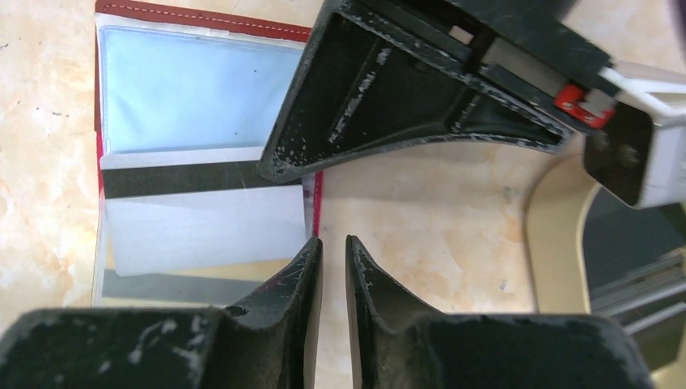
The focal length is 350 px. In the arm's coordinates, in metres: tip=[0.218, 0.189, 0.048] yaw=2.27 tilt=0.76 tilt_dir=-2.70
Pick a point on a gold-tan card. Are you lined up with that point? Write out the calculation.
Gold-tan card: at (202, 271)
Where the gripper would land, going straight down: (318, 225)
Error right in the picture ≈ -0.059 m
Error up in the picture ≈ -0.021 m
Picture right, in the arm's axes = (cos(yaw), sin(yaw)) = (cos(2.27), sin(2.27)) = (-0.644, 0.765)
Picture up, in the arm's axes = (-sin(yaw), cos(yaw)) = (-0.765, -0.644)
Move = error right · picture right + error up · picture up = -0.059 · (-0.644, 0.765) + (-0.021) · (-0.765, -0.644) = (0.054, -0.032) m
Goal = tip + move = (0.218, 0.189) + (0.054, -0.032) = (0.272, 0.157) m
Length of the move = √(0.054² + (-0.032)²) = 0.063 m
Lined up (within 0.02 m)? 0.063 ≥ 0.02, so no
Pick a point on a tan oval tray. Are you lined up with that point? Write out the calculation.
Tan oval tray: at (554, 243)
Where the gripper would land, going straight down: (318, 225)
Error right in the picture ≈ 0.121 m
Error up in the picture ≈ -0.009 m
Picture right, in the arm's axes = (cos(yaw), sin(yaw)) = (cos(2.27), sin(2.27)) = (-0.644, 0.765)
Picture up, in the arm's axes = (-sin(yaw), cos(yaw)) = (-0.765, -0.644)
Move = error right · picture right + error up · picture up = 0.121 · (-0.644, 0.765) + (-0.009) · (-0.765, -0.644) = (-0.071, 0.098) m
Goal = tip + move = (0.218, 0.189) + (-0.071, 0.098) = (0.147, 0.287) m
Length of the move = √((-0.071)² + 0.098²) = 0.121 m
Lined up (within 0.02 m)? 0.121 ≥ 0.02, so no
